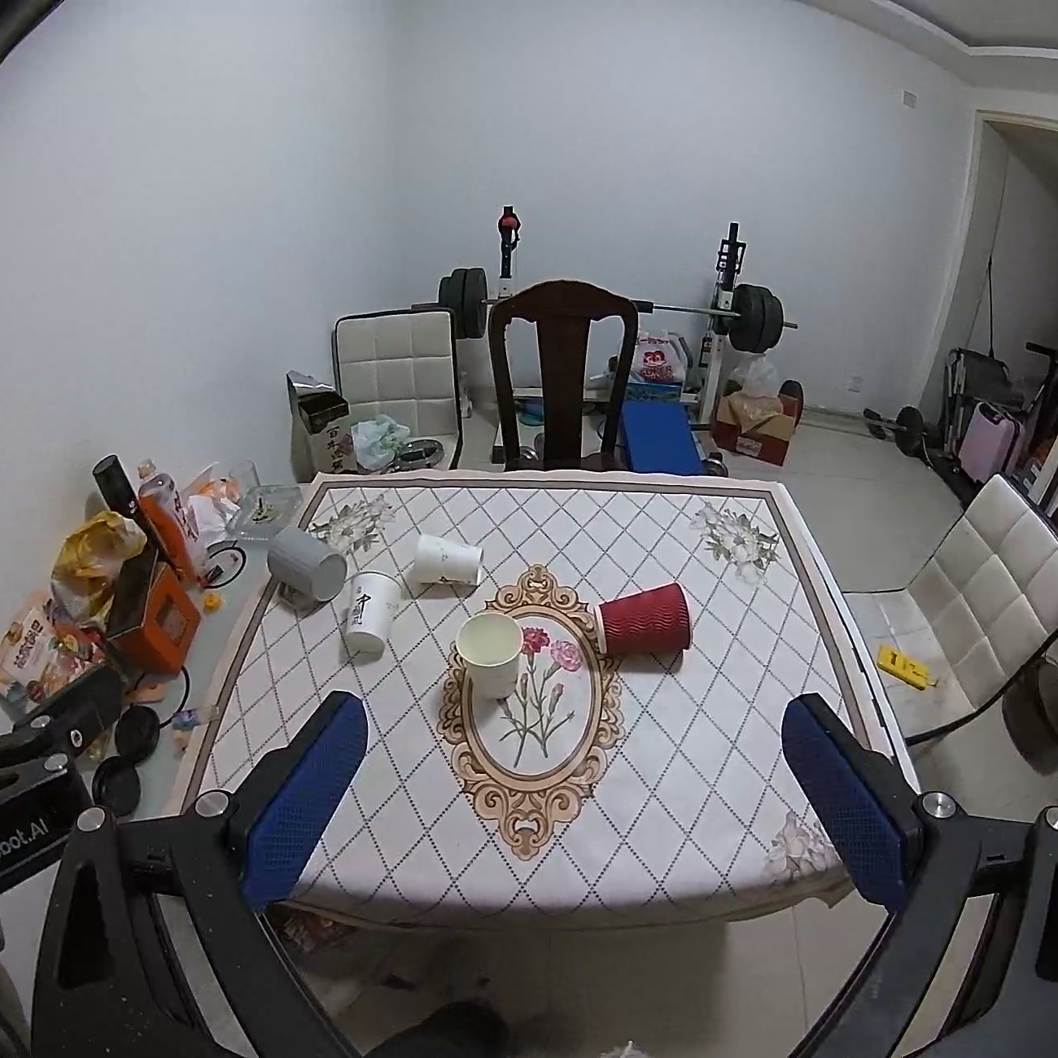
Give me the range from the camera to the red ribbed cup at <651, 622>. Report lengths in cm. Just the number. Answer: 59.0
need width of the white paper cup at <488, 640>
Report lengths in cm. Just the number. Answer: 6.9
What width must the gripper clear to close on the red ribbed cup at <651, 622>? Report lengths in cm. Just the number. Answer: 7.4
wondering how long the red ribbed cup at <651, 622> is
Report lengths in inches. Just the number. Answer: 4.4
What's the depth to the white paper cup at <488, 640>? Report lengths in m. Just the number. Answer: 0.543
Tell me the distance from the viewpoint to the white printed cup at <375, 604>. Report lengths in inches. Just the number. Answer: 23.8
